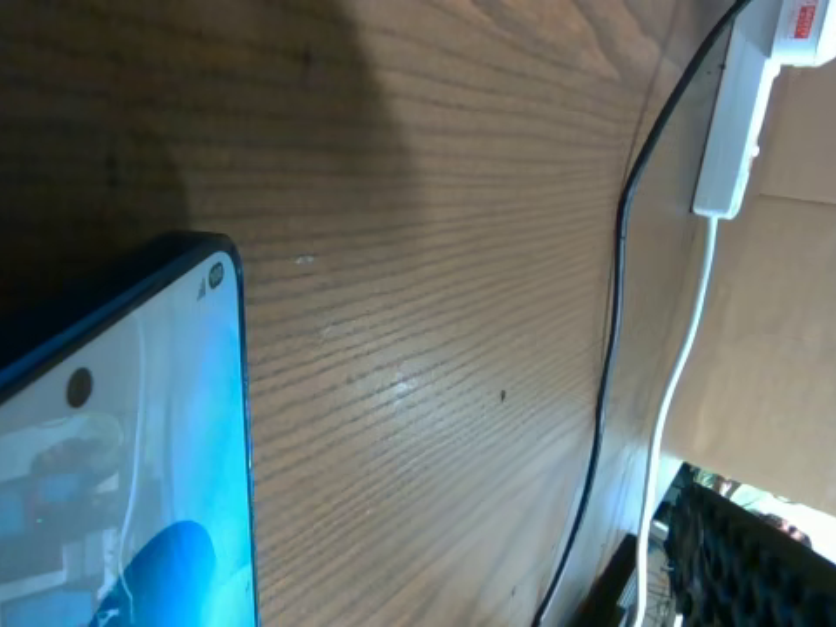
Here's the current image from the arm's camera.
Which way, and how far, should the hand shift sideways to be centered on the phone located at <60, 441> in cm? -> 3.5 centimetres left
